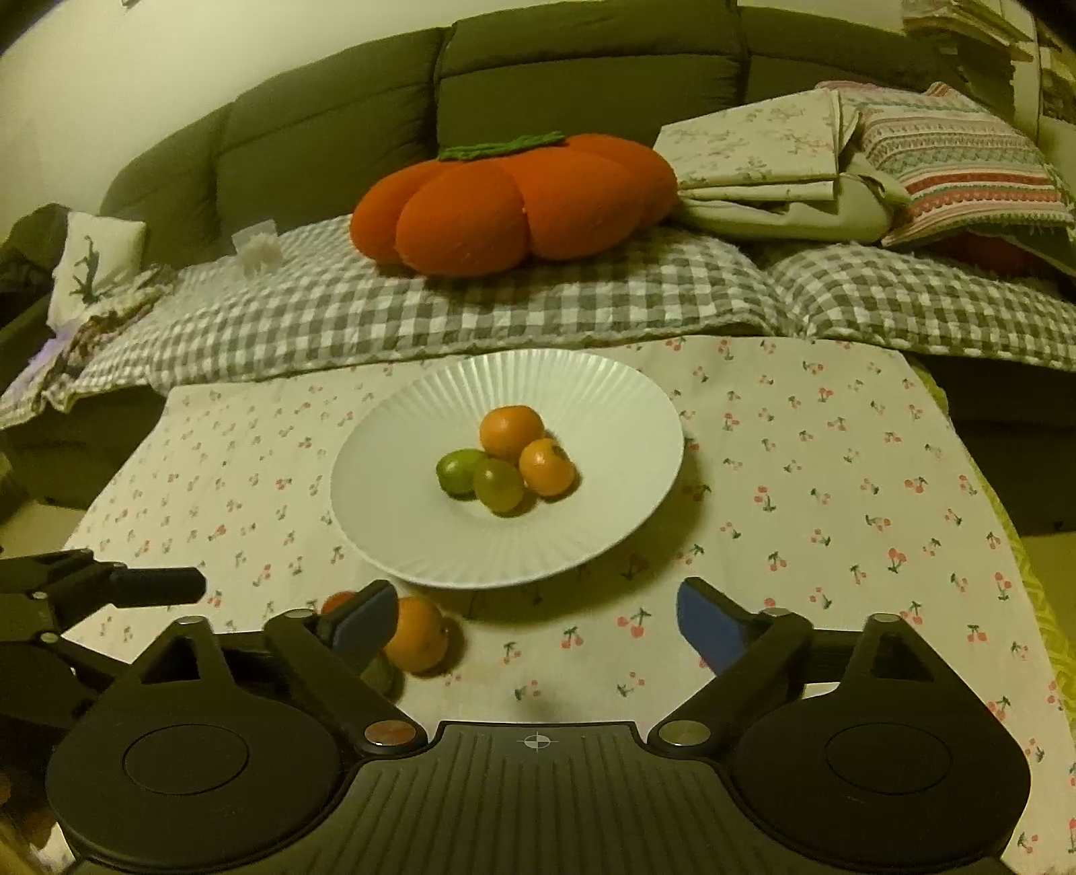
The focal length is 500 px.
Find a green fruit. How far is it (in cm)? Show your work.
Position in the image: (457, 466)
Edges: (449, 494), (465, 449)
Apparent size = sqrt((465 - 449)^2 + (494 - 449)^2) = 48 px
Physical size ≈ 2.9 cm
Depth = focal length * physical size / apparent size = 500 * 2.9 / 48 = 30.2 cm
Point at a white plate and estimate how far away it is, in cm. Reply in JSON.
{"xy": [610, 417], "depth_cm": 31.9}
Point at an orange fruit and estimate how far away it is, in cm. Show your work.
Position in the image: (547, 469)
Edges: (529, 443), (562, 493)
Apparent size = sqrt((562 - 529)^2 + (493 - 443)^2) = 60 px
Physical size ≈ 3.4 cm
Depth = focal length * physical size / apparent size = 500 * 3.4 / 60 = 28.3 cm
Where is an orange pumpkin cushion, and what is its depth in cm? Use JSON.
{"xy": [573, 198], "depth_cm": 39.8}
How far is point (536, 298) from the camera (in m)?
0.443
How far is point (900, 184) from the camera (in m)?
0.381
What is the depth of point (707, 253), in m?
0.471
